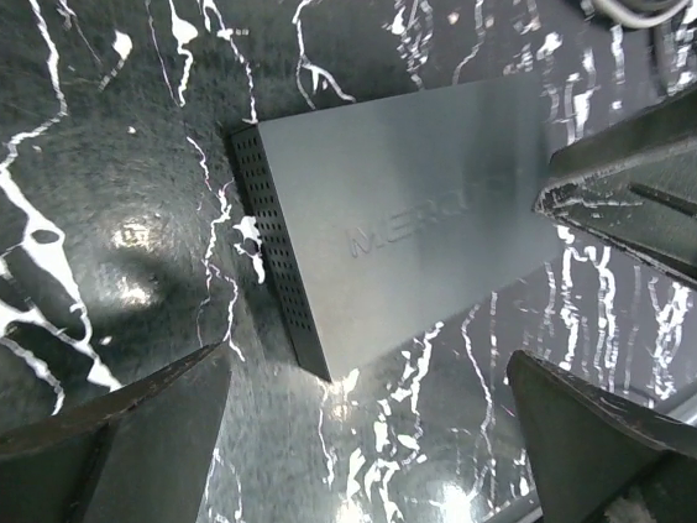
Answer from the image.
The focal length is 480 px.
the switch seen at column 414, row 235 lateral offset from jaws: Right by 1.7 cm.
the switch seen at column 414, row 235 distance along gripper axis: 7.2 cm.
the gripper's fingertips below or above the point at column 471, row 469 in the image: Above.
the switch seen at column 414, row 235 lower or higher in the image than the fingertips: Higher.
